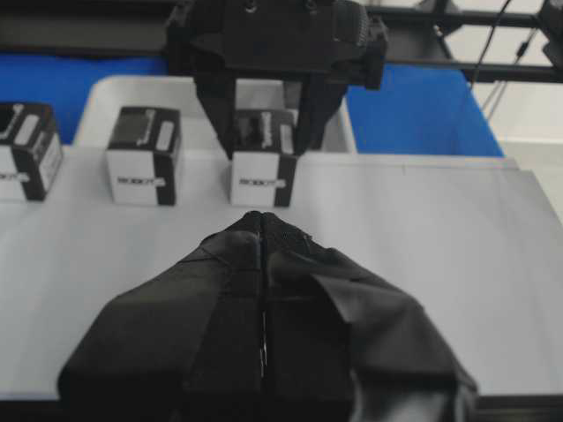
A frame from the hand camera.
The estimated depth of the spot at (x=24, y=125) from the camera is 42 cm.
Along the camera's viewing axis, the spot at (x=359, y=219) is 46 cm out.
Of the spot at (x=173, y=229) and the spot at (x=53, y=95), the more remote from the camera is the spot at (x=53, y=95).
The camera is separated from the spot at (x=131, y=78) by 66 cm.
